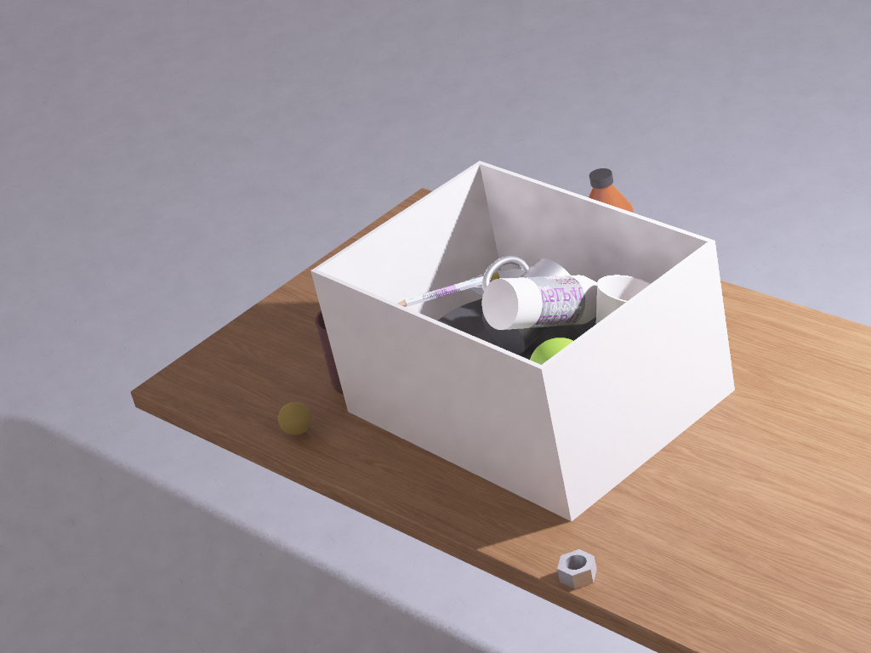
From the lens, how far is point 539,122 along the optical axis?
4519mm

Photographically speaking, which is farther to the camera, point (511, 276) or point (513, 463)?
point (511, 276)

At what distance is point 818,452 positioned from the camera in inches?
92.77

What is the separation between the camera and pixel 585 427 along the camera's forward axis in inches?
90.68

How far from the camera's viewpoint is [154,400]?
271.6cm

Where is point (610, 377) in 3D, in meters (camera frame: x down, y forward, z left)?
(0.059, 2.308, -0.201)

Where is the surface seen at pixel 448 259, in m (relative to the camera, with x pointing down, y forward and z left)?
(-0.088, 2.645, -0.017)

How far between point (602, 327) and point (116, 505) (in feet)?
5.195

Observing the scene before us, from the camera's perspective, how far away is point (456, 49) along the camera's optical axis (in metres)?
4.912

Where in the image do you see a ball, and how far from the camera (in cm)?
(294, 418), 255.8 cm

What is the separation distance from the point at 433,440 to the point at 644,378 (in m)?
0.290

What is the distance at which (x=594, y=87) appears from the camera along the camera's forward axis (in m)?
4.612

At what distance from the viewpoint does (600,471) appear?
234.8 centimetres

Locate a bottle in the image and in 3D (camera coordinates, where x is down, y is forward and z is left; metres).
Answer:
(539, 302), at (-0.028, 2.347, -0.122)

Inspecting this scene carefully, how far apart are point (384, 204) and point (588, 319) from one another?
1962mm

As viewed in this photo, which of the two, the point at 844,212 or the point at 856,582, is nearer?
the point at 856,582

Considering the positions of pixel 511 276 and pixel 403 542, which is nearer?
pixel 511 276

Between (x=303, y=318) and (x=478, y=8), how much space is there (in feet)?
7.956

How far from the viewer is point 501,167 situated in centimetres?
438.4
